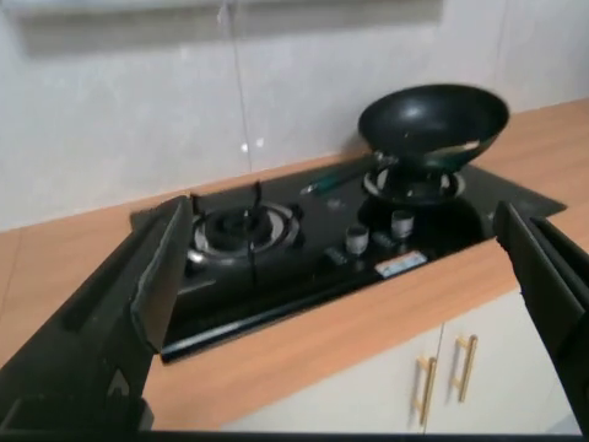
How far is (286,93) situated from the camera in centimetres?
90.0

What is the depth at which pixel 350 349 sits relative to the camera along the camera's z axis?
47.6cm

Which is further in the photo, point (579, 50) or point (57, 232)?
point (579, 50)

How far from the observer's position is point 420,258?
1.979 ft

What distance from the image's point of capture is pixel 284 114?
0.919 meters

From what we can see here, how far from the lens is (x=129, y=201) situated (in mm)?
855

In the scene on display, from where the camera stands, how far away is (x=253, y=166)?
94.6 cm

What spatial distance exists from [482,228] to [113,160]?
27.80 inches

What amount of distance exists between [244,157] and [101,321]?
863 millimetres

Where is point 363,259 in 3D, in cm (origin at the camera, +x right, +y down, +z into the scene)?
(10.8, 6.0, 61.3)

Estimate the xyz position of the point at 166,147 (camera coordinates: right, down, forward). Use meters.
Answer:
(-0.265, -0.152, 0.849)

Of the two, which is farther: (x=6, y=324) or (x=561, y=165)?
(x=561, y=165)

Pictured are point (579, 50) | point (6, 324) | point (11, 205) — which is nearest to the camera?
point (6, 324)

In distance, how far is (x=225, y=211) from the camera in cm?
72.9

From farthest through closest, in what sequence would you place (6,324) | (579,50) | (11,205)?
(579,50)
(11,205)
(6,324)

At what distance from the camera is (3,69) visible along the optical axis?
68.5cm

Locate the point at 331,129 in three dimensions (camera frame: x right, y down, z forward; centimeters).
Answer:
(9.4, -22.6, 99.0)

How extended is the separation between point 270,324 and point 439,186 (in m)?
0.420

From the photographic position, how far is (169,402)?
43.4cm

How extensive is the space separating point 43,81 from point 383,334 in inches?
27.56

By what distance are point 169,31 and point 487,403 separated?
89.8 cm

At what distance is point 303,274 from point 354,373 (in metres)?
0.174

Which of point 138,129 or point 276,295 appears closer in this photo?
point 276,295
